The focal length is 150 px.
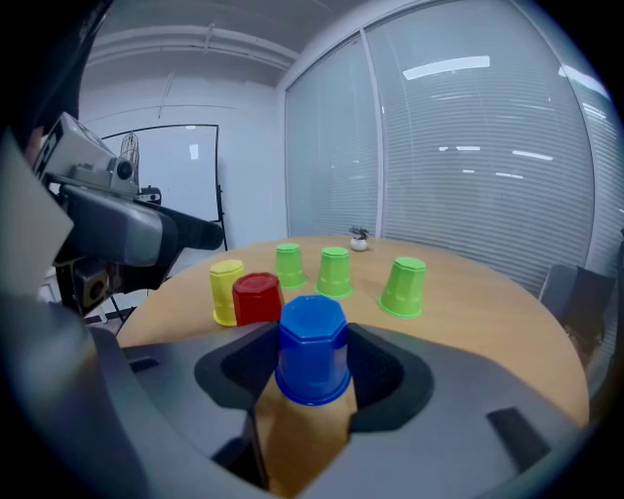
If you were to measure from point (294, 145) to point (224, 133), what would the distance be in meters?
0.79

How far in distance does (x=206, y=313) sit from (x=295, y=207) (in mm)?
1379

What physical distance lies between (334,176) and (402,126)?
0.55 m

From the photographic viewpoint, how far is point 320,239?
75.1cm

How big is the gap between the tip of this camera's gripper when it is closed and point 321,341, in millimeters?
22

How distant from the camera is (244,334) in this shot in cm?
8.0

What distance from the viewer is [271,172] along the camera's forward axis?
1.50 m

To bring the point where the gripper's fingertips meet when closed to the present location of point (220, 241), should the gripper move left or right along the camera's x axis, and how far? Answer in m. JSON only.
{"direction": "left", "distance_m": 0.077}

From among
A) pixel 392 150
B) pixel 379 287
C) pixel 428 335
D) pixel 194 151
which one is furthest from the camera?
pixel 194 151

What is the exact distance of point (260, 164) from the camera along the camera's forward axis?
143.0 cm

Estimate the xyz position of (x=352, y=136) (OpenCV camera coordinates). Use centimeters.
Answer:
(25.1, -74.4, 81.4)

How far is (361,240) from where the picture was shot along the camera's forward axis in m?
0.50

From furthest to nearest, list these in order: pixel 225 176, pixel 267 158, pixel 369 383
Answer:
pixel 267 158
pixel 225 176
pixel 369 383

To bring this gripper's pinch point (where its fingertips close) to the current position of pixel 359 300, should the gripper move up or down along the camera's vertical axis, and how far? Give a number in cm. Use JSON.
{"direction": "down", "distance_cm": 3.4}

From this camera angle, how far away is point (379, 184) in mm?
748

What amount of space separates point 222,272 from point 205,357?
0.446 feet

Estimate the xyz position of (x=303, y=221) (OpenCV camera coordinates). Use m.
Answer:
(-0.102, -0.273, 1.403)

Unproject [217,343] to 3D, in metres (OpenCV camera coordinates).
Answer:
(-0.052, 0.051, 0.063)

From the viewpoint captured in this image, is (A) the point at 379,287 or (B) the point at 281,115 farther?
(B) the point at 281,115

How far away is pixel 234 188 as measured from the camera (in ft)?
4.47

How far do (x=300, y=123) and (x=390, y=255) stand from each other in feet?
4.83

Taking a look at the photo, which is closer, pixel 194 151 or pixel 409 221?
pixel 409 221

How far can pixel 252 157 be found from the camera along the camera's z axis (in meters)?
1.37

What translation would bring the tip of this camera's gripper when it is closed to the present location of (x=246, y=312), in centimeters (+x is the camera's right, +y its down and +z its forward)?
(-5.7, 0.6, 2.0)

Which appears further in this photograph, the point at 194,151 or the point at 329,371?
the point at 194,151

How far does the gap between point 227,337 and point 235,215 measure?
161.3 centimetres

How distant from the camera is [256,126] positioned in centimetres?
131.4
